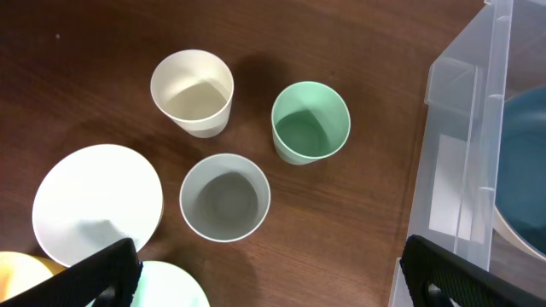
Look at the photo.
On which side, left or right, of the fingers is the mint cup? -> That's right.
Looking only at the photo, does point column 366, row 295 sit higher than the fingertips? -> No.
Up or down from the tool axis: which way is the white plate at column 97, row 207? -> Go down.
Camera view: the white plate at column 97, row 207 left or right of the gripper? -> left
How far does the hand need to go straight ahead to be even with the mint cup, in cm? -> I'd say 24.7 centimeters.
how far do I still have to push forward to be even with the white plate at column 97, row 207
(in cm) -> Still 17.9 centimeters.
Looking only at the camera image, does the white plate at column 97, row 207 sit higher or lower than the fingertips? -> In the camera image, the white plate at column 97, row 207 appears higher than the fingertips.
